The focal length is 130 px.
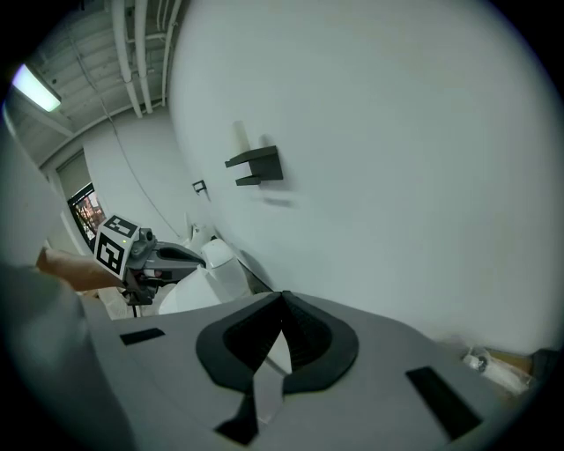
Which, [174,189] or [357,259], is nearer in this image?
[357,259]

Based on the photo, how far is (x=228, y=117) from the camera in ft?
1.32

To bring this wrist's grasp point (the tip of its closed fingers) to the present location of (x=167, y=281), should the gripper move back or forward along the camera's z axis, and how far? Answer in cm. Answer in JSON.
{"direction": "forward", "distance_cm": 7.0}

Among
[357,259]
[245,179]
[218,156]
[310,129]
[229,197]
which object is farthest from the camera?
[229,197]

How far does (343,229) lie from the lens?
0.992 ft

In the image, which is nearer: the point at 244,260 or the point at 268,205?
the point at 268,205

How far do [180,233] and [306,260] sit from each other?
7.695ft

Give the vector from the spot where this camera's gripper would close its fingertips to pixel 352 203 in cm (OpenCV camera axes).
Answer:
(15.4, -10.3, 14.7)

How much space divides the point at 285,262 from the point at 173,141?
249.4 centimetres

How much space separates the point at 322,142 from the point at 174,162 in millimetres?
2434

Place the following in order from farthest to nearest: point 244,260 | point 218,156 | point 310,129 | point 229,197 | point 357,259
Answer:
point 244,260, point 229,197, point 218,156, point 357,259, point 310,129

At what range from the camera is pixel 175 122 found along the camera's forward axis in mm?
1172

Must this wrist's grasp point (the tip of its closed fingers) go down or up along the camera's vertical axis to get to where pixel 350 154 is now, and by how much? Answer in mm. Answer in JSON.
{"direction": "up", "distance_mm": 187}

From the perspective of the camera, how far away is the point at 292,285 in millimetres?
718

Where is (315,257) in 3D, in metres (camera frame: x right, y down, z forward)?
(0.112, 0.101, 0.438)

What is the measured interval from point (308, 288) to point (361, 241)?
399mm

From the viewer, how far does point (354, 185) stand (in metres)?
0.23

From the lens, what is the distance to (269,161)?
372mm

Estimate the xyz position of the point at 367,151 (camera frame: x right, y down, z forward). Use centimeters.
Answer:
(14.5, -13.0, 18.3)

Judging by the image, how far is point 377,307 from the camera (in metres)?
0.32

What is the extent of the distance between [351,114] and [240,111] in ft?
1.20

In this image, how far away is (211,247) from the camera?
2.767ft

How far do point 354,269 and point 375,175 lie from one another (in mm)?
246

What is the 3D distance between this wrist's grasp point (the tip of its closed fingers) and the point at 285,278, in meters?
0.68

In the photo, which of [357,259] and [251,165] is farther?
[251,165]

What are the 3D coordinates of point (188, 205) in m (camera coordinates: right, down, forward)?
(-1.573, -0.375, 1.940)

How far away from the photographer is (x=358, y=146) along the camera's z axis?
19.1 centimetres
